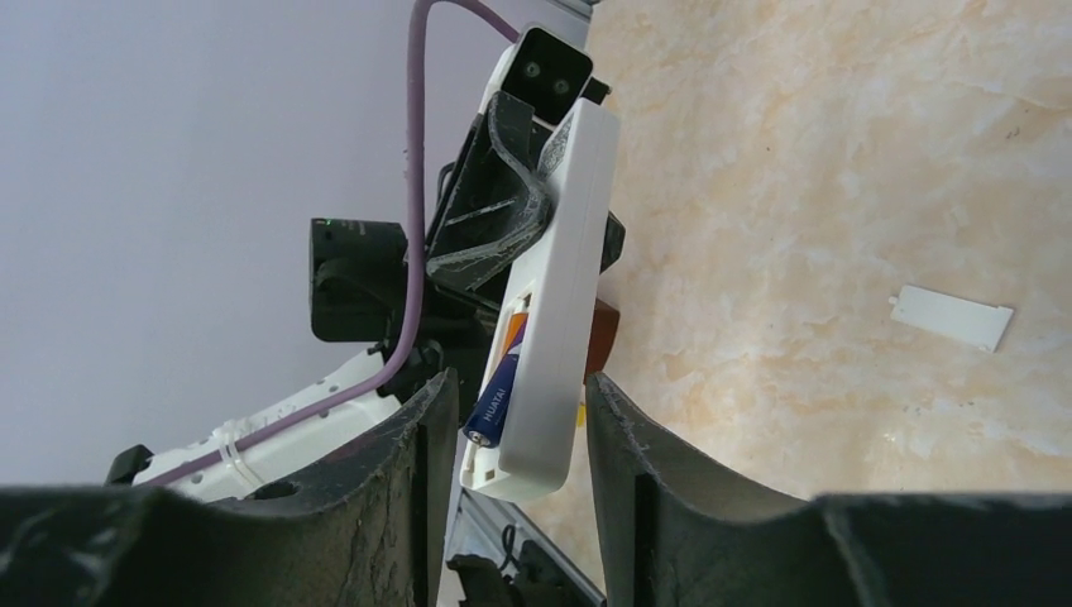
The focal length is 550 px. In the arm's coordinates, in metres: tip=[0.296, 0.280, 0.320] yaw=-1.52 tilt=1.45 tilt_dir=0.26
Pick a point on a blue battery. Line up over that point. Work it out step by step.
Blue battery: at (492, 402)
Going straight down, the gripper lands at: (524, 383)
Gap right in the image ≈ -0.007 m
Gap up in the image ≈ -0.005 m
Image right, in the arm's axes = (cos(yaw), sin(yaw)) = (cos(-1.52), sin(-1.52)) = (0.051, -0.999)
Image up, in the arm's axes = (-sin(yaw), cos(yaw)) = (0.999, 0.051)
Move = gap right × image right + gap up × image up = -0.007 × (0.051, -0.999) + (-0.005) × (0.999, 0.051) = (-0.005, 0.007) m
New position = tip + move = (0.296, 0.280) + (-0.005, 0.007) = (0.291, 0.287) m
Distance to move = √((-0.005)² + 0.007²) = 0.009 m
Lined up already (within 0.02 m)? 0.009 < 0.02, so yes
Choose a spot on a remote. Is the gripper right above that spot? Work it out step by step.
Remote: at (555, 290)
Going straight down, the gripper lands at: (524, 383)
Gap right in the image ≈ 0.003 m
Gap up in the image ≈ 0.030 m
Image right, in the arm's axes = (cos(yaw), sin(yaw)) = (cos(-1.52), sin(-1.52)) = (0.051, -0.999)
Image up, in the arm's axes = (-sin(yaw), cos(yaw)) = (0.999, 0.051)
Move = gap right × image right + gap up × image up = 0.003 × (0.051, -0.999) + 0.030 × (0.999, 0.051) = (0.030, -0.001) m
New position = tip + move = (0.296, 0.280) + (0.030, -0.001) = (0.326, 0.279) m
Distance to move = √(0.030² + (-0.001)²) = 0.030 m
Lined up (within 0.02 m)? 0.030 ≥ 0.02, so no
